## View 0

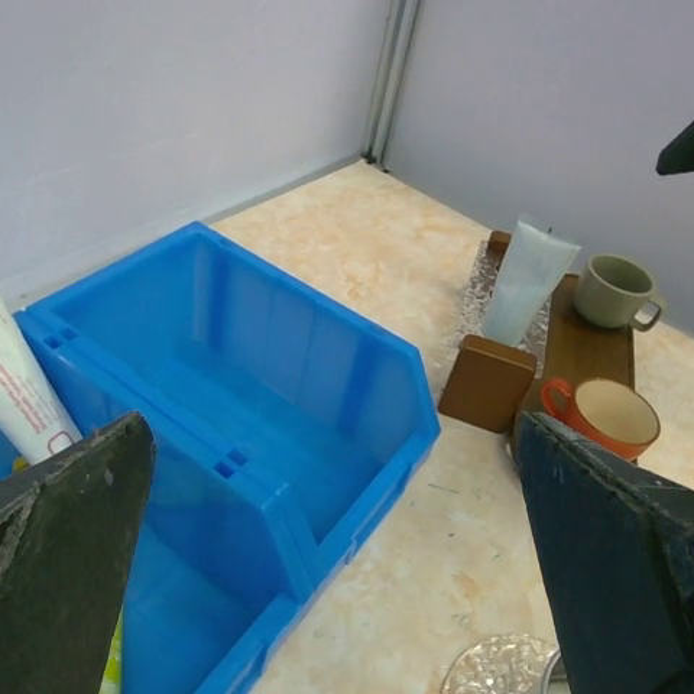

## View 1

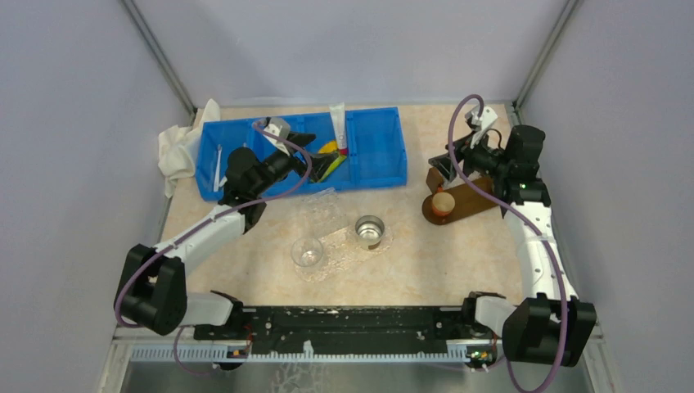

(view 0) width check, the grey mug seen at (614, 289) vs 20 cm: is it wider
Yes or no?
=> No
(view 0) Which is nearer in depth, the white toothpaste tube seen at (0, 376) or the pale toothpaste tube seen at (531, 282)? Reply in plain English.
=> Of the white toothpaste tube seen at (0, 376) and the pale toothpaste tube seen at (531, 282), the one in front from the camera's view is the white toothpaste tube.
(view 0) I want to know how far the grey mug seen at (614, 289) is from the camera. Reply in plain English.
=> From where the picture was taken, the grey mug seen at (614, 289) is about 57.6 cm away.
